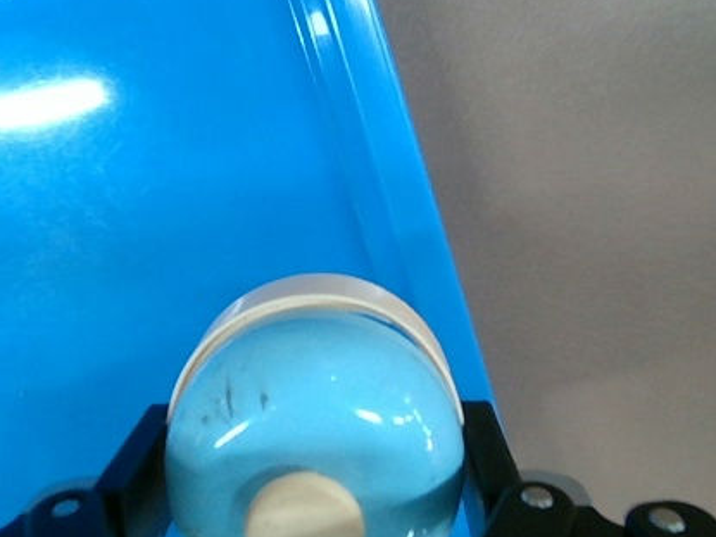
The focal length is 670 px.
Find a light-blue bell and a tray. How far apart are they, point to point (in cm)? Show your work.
Light-blue bell: at (316, 451), depth ≈ 10.9 cm
Tray: at (14, 201), depth ≈ 22.2 cm
Difference in the image plane ≈ 11.5 cm
Depth difference = 22.2 - 10.9 = 11.3 cm
Total distance = √(difference in the image plane² + depth difference²) = √(11.5² + 11.3²) = 16.1 cm
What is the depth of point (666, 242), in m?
0.217
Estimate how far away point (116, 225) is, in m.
0.221
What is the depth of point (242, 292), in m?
0.223
